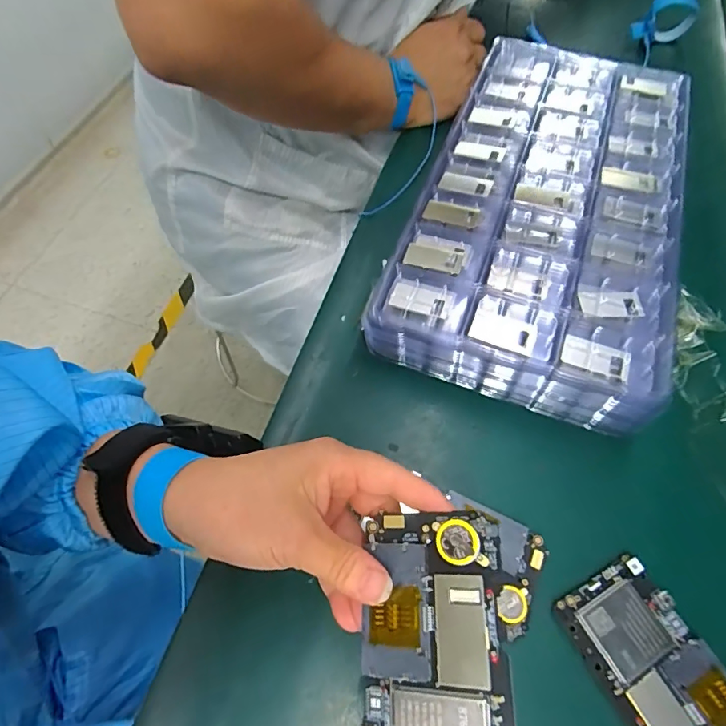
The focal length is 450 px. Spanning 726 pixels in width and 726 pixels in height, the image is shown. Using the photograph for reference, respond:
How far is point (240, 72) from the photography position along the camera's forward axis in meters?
0.326

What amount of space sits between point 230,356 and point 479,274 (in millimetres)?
924

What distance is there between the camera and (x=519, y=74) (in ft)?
1.573

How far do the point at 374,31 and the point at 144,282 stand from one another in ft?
3.321

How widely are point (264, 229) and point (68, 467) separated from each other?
1.233 feet

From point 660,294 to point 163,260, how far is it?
121.6 centimetres

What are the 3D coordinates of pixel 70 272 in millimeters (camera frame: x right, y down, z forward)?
(-873, -271, 1347)

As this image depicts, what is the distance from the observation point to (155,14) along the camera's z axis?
0.285 m

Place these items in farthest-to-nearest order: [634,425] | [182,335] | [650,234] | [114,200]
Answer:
[114,200] → [182,335] → [650,234] → [634,425]

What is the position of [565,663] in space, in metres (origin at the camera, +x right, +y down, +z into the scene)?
(0.119, 0.177, 0.266)

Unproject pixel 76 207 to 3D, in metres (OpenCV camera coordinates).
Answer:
(-0.858, -0.467, 1.353)

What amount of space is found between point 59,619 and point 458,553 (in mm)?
324

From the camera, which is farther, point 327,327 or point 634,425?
point 327,327

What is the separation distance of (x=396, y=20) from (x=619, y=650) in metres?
0.564

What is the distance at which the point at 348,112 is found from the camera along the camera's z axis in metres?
0.425

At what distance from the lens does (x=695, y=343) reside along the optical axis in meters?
0.353

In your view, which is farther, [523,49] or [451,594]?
[523,49]

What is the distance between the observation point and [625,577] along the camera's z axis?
0.286 m

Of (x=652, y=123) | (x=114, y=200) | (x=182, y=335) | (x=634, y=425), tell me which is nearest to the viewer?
(x=634, y=425)

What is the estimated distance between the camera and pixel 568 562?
0.293 metres

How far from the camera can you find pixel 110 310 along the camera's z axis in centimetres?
126.0

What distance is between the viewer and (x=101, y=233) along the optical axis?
1385mm

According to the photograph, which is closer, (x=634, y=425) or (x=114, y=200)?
(x=634, y=425)
